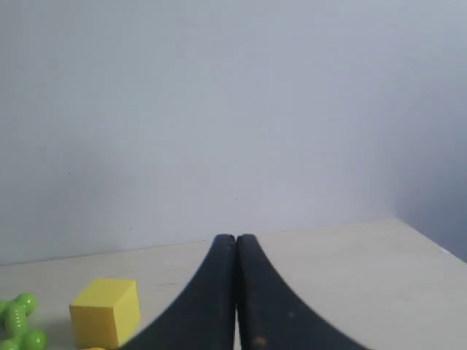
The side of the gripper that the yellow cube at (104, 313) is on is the left.
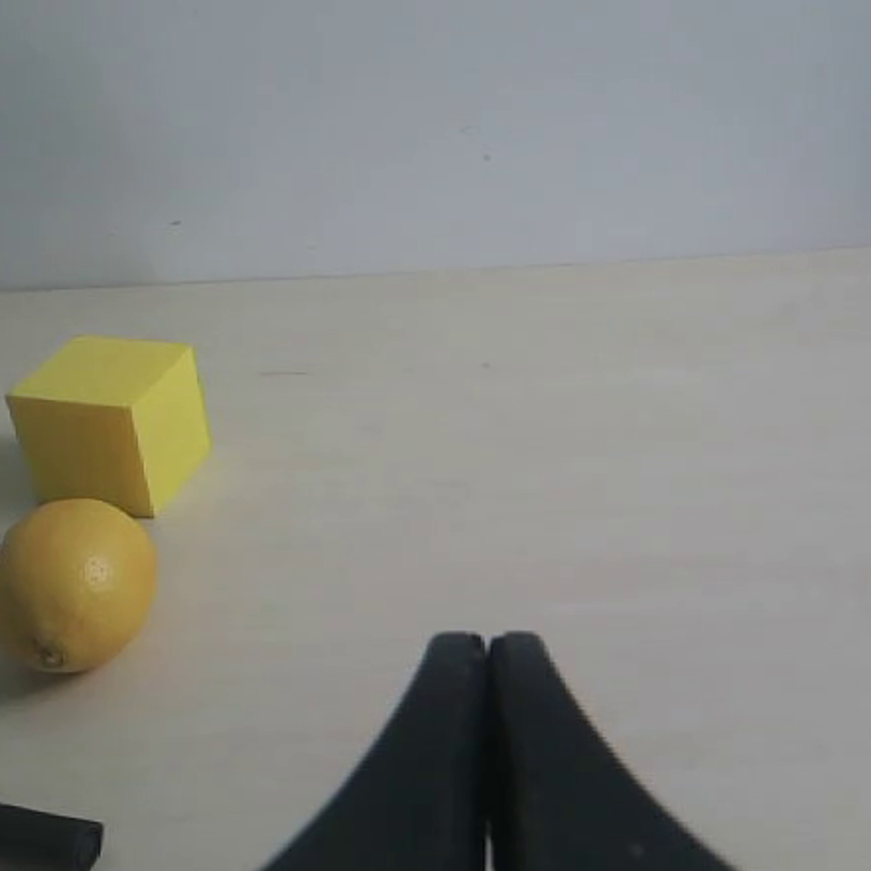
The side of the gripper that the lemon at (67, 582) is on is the left.
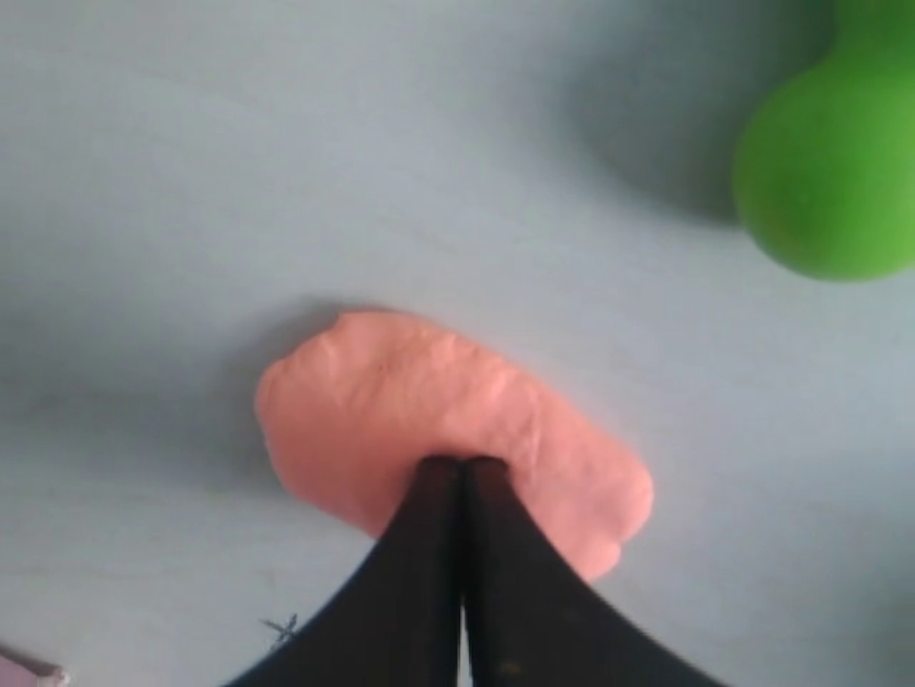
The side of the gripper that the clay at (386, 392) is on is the left.
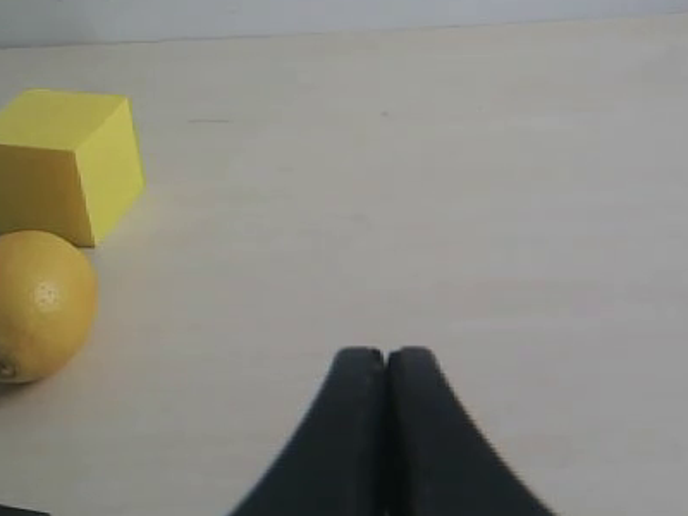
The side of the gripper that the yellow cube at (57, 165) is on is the left.
